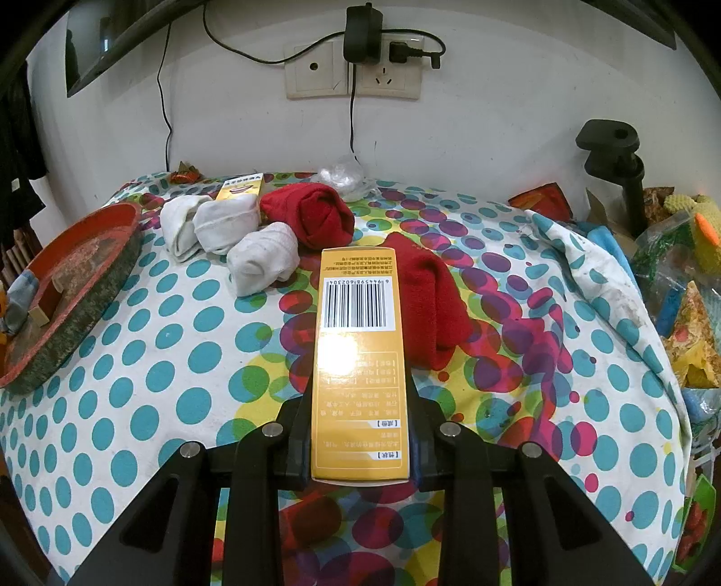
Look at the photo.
Input: depth from camera for the surface at (298, 494)
Round it.
Output: The depth is 10 centimetres.
Input: Work out how far the surface at (550, 371) is from the camera's viewpoint. Round it.
Output: Close to 13 centimetres.
Input: What's the depth to the surface at (282, 421)? Round it.
Output: Its depth is about 8 centimetres.
Input: farther from camera: the surface at (134, 199) than the surface at (570, 260)?
Output: yes
Input: i need the depth for the surface at (333, 429)
Round it.
Output: About 8 centimetres.
Input: Depth reading at the surface at (143, 240)? Round it.
Output: The depth is 26 centimetres.
